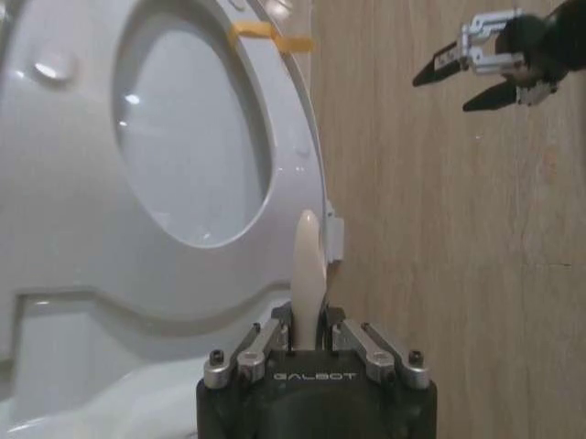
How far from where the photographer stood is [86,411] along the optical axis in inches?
10.96

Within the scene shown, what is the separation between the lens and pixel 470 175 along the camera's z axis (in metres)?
0.574

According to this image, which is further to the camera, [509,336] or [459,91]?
[459,91]

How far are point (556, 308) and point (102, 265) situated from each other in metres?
0.637

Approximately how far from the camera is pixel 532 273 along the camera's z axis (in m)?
0.494

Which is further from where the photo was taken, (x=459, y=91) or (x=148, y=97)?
(x=459, y=91)

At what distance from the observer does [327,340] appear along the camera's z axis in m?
0.172

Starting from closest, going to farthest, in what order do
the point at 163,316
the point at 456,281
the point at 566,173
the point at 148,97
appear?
1. the point at 163,316
2. the point at 148,97
3. the point at 566,173
4. the point at 456,281

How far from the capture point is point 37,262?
252 millimetres

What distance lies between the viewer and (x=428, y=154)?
644 millimetres

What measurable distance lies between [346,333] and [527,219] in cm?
51.6

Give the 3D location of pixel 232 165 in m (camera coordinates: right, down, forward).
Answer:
(-0.099, -0.065, 0.452)

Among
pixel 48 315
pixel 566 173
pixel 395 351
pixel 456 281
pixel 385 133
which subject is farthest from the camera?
pixel 385 133

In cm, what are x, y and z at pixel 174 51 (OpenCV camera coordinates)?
(-18.1, -18.9, 43.3)

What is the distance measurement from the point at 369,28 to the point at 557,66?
594 millimetres

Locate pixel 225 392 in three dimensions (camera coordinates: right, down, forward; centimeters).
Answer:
(-2.7, 4.8, 10.9)

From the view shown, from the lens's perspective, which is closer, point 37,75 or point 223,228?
point 37,75

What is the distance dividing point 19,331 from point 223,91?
1.113 ft

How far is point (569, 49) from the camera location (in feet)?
0.888

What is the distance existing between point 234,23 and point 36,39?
25.6 cm

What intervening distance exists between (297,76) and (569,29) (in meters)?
0.350

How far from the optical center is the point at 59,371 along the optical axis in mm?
265

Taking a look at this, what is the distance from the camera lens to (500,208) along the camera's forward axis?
532mm
